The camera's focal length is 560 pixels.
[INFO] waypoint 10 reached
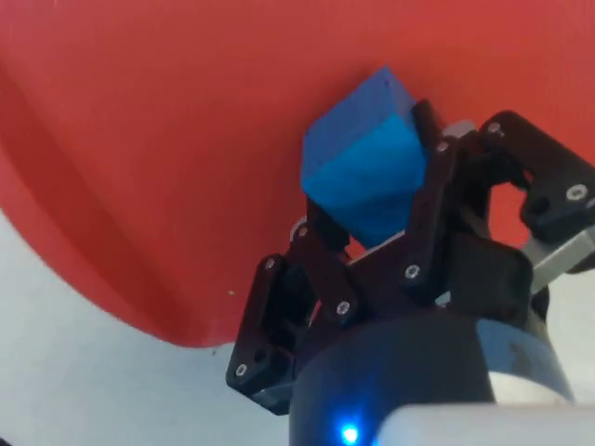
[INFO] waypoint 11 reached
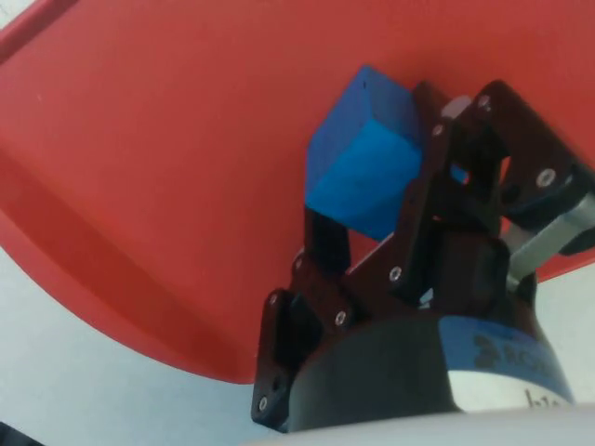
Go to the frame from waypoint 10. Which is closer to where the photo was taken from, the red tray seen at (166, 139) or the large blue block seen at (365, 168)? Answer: the large blue block
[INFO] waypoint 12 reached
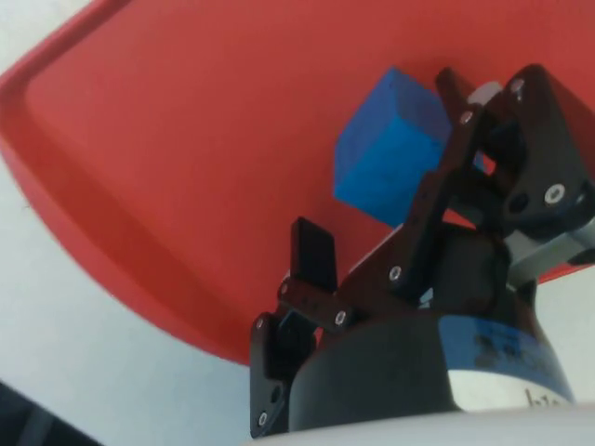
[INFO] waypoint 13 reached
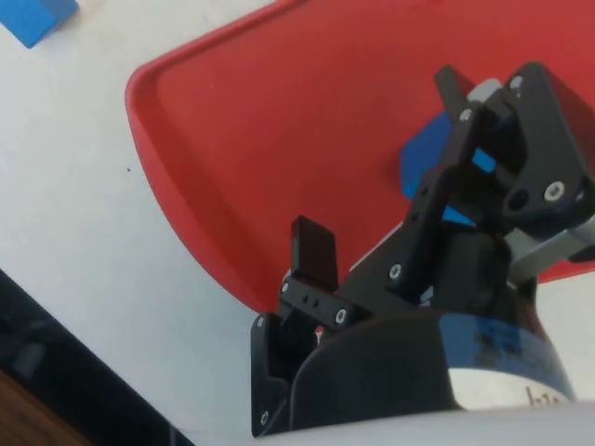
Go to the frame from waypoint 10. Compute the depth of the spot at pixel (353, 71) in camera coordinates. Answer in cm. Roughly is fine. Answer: 27 centimetres
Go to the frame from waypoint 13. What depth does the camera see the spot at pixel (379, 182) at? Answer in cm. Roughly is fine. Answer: 39 centimetres
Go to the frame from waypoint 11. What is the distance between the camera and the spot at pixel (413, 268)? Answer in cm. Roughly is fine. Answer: 15 centimetres
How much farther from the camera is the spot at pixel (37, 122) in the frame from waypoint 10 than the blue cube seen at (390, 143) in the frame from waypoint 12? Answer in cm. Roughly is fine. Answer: 6 centimetres
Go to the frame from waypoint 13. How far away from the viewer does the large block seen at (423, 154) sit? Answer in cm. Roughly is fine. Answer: 34 centimetres
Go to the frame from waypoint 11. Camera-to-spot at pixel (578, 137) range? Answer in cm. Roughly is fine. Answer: 27 centimetres
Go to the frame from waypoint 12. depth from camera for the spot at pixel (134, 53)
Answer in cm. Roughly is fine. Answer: 27 centimetres
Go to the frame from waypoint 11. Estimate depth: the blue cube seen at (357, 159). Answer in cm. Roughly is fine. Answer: 21 centimetres
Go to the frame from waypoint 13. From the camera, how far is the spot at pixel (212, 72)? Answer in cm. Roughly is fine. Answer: 35 centimetres
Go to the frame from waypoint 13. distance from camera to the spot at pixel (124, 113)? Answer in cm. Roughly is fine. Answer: 38 centimetres
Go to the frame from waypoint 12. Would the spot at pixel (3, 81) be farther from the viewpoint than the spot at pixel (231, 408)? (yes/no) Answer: no
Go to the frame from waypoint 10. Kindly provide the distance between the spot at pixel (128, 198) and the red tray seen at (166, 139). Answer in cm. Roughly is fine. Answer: 5 centimetres
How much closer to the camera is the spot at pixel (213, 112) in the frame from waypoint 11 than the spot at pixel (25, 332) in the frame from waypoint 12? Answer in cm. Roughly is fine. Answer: 16 centimetres
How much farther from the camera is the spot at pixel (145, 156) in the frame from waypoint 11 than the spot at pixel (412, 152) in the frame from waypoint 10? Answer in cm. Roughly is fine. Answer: 7 centimetres
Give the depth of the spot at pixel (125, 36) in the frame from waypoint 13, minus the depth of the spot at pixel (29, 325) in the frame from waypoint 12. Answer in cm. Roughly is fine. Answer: -8 centimetres
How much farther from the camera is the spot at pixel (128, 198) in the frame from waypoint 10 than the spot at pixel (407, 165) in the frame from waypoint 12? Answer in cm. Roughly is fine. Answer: 9 centimetres
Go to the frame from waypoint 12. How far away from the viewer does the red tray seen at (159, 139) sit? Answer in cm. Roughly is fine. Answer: 31 centimetres
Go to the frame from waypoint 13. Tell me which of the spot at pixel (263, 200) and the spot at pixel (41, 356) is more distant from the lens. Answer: the spot at pixel (41, 356)
